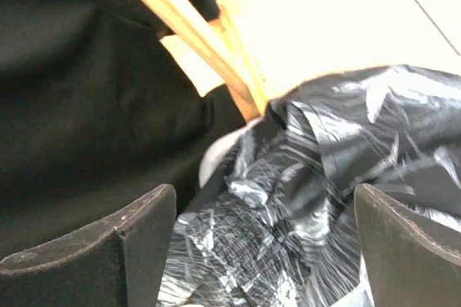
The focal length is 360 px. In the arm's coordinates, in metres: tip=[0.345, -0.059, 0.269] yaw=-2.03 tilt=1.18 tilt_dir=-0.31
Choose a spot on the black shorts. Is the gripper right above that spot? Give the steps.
Black shorts: at (39, 91)
Going straight down, the gripper lands at: (315, 211)
Error right in the picture ~ -0.154 m
Error up in the picture ~ 0.072 m
Picture right, in the arm's axes = (cos(yaw), sin(yaw)) = (cos(-2.03), sin(-2.03)) = (-0.443, -0.896)
Picture up, in the arm's axes = (-sin(yaw), cos(yaw)) = (0.896, -0.443)
Move = error right * picture right + error up * picture up = -0.154 * (-0.443, -0.896) + 0.072 * (0.896, -0.443) = (0.133, 0.106) m
New position = tip + move = (0.345, -0.059) + (0.133, 0.106) = (0.478, 0.047) m
Distance to move = sqrt(0.133**2 + 0.106**2) = 0.170 m
Lined up (within 0.02 m)? 0.170 >= 0.02, so no
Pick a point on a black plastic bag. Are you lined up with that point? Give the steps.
Black plastic bag: at (405, 140)
Going straight down, the gripper lands at: (315, 211)
Error right in the picture ~ 0.061 m
Error up in the picture ~ 0.044 m
Picture right, in the arm's axes = (cos(yaw), sin(yaw)) = (cos(-2.03), sin(-2.03)) = (-0.443, -0.896)
Picture up, in the arm's axes = (-sin(yaw), cos(yaw)) = (0.896, -0.443)
Move = error right * picture right + error up * picture up = 0.061 * (-0.443, -0.896) + 0.044 * (0.896, -0.443) = (0.012, -0.074) m
New position = tip + move = (0.345, -0.059) + (0.012, -0.074) = (0.357, -0.133) m
Distance to move = sqrt(0.012**2 + (-0.074)**2) = 0.075 m
Lined up (within 0.02 m)? 0.075 >= 0.02, so no
